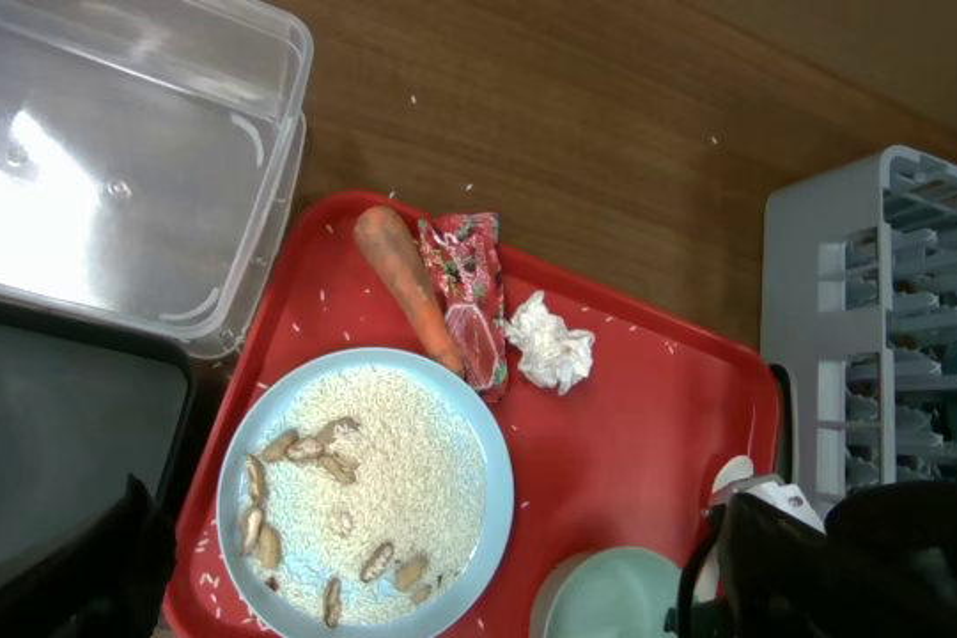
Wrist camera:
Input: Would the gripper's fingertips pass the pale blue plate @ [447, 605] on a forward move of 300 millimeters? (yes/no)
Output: yes
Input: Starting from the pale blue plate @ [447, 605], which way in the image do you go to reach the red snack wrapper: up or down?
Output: up
